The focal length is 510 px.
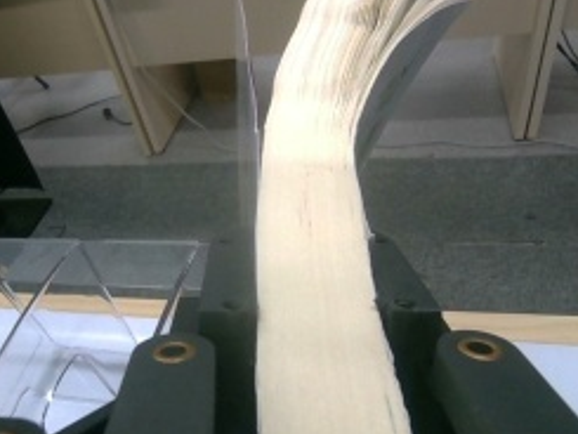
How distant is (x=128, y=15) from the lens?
143.0 cm

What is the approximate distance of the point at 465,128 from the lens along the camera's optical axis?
1.649 m

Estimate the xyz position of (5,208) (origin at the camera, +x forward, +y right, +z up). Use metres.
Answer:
(1.615, -0.928, 0.028)

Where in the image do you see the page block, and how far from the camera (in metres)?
(331, 338), 0.076 metres

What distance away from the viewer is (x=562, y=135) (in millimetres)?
1557

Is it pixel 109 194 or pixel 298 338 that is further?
pixel 109 194

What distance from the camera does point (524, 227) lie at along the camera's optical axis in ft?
4.294

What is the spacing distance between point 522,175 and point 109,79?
172.9cm

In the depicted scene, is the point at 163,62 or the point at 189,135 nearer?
the point at 163,62

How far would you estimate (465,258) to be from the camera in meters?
1.260

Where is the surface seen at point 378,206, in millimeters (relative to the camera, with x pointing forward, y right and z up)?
(1435, 243, 28)

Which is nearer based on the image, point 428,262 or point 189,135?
point 428,262

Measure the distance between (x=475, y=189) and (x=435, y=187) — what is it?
0.104 m

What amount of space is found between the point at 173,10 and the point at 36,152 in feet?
2.900

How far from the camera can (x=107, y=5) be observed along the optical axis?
4.629ft

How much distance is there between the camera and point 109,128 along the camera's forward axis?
1951 millimetres

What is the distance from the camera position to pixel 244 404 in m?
0.078
